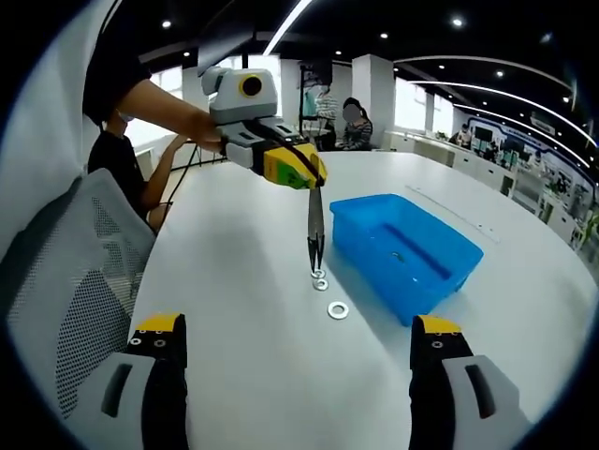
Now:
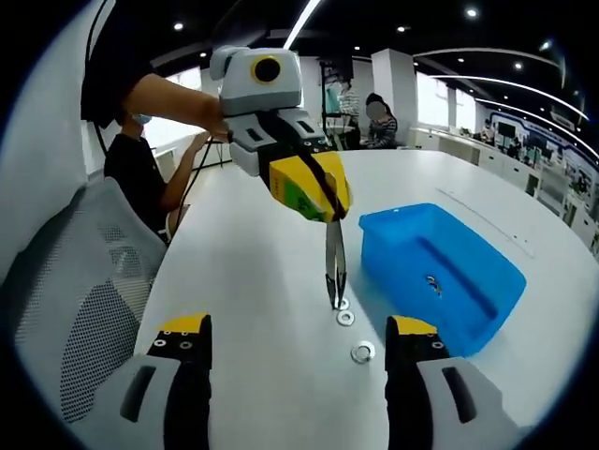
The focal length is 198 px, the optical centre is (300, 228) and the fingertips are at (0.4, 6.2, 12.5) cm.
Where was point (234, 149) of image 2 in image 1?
[231, 147]
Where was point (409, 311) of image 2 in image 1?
[379, 280]
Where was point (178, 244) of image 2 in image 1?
[165, 236]
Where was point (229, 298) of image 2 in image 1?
[216, 278]
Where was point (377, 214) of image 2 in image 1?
[346, 201]
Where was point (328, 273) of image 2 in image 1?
[310, 236]
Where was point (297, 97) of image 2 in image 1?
[274, 107]
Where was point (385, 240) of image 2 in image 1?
[354, 222]
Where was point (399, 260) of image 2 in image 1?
[367, 239]
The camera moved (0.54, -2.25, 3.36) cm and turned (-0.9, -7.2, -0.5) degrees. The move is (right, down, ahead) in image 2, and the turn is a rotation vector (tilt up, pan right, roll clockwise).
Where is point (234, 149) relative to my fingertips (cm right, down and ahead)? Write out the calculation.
In image 1: (231, 147)
Lens distortion: too large to triangulate
Depth by eye ≈ 13.6 cm
Right of the camera ≈ -5.0 cm
Down from the camera ≈ -6.0 cm
Offset = (right, down, depth) - fingertips = (-5.0, -6.0, 13.6) - (0.4, 6.2, 12.5) = (-5.4, -12.2, 1.1) cm
Is that point where the fingertips would close? no
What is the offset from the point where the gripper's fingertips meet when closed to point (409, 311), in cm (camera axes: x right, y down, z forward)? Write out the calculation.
In image 1: (379, 280)
Lens distortion: too large to triangulate
Depth by eye ≈ 13.6 cm
Right of the camera ≈ 9.0 cm
Down from the camera ≈ 6.9 cm
Offset = (right, down, depth) - fingertips = (9.0, 6.9, 13.6) - (0.4, 6.2, 12.5) = (8.6, 0.7, 1.1) cm
Is that point where the fingertips would close? no
